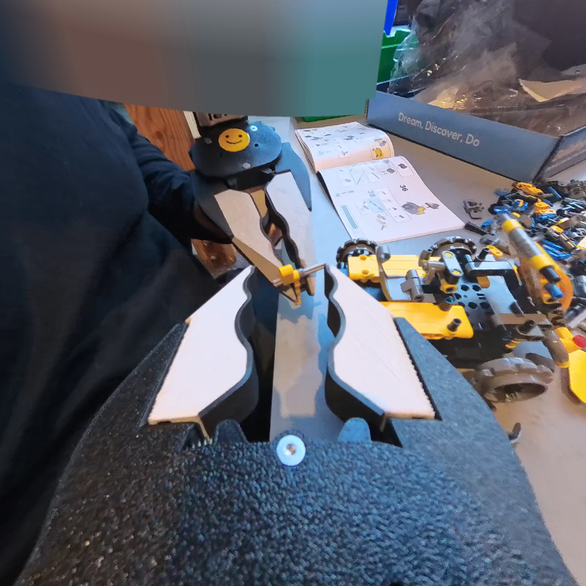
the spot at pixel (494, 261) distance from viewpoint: 18.5 centimeters
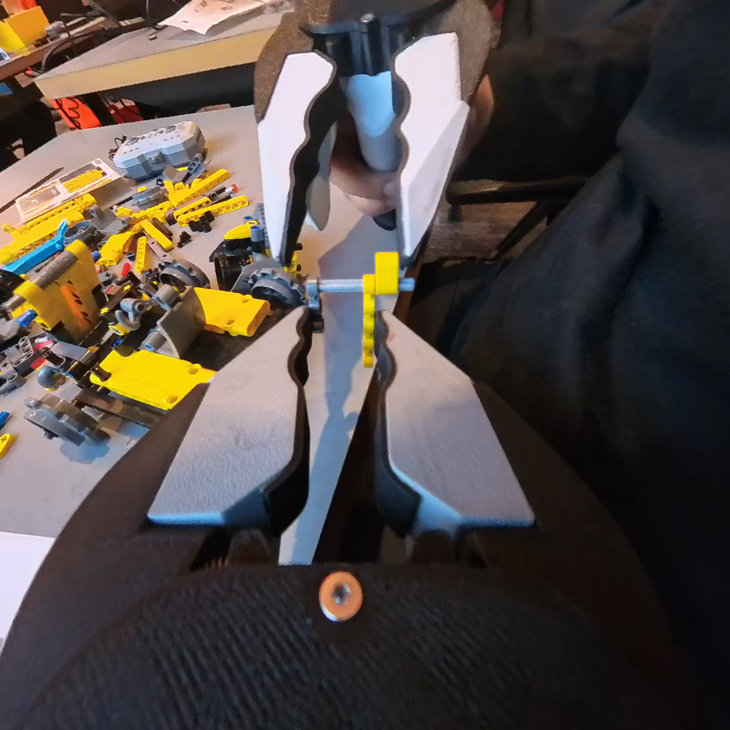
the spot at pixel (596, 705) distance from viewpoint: 4.5 centimeters
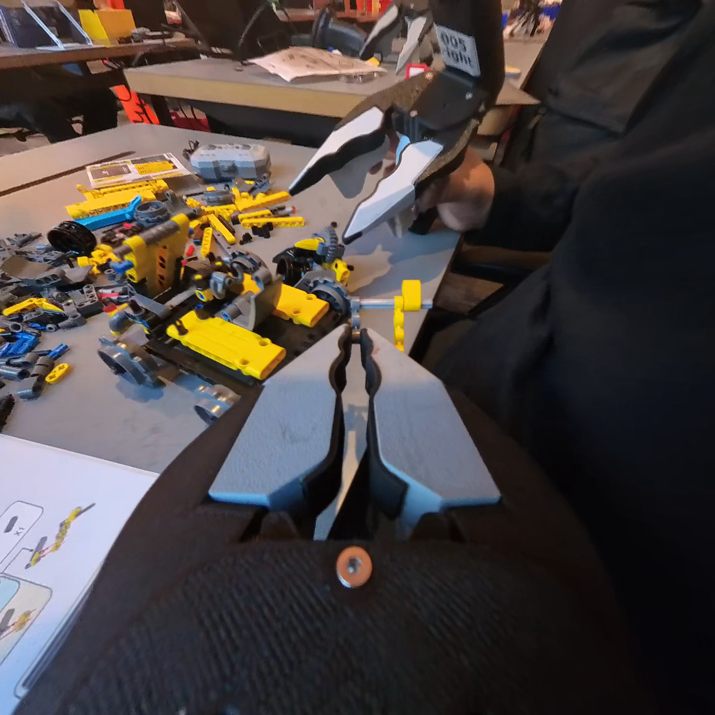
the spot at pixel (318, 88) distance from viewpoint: 49.0 centimeters
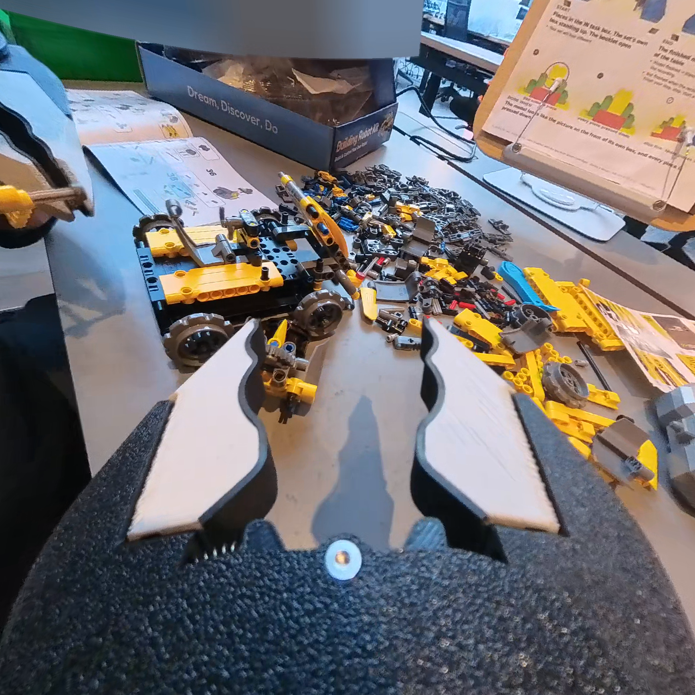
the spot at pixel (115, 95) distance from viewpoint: 45.7 centimeters
